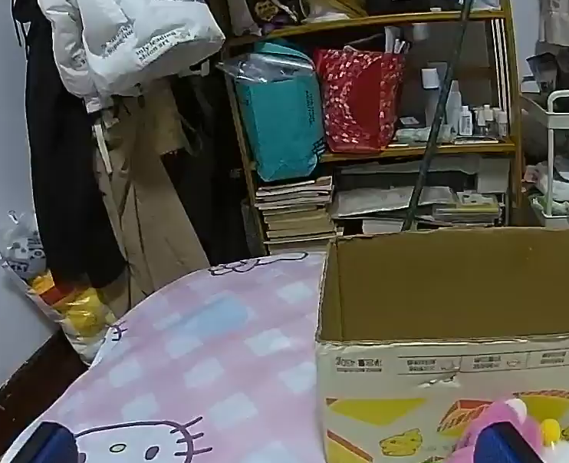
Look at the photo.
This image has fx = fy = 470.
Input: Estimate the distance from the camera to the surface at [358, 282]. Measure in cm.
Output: 38.7 cm
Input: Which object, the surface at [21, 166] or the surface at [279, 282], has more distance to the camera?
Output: The surface at [21, 166]
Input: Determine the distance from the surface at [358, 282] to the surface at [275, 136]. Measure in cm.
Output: 75.5 cm
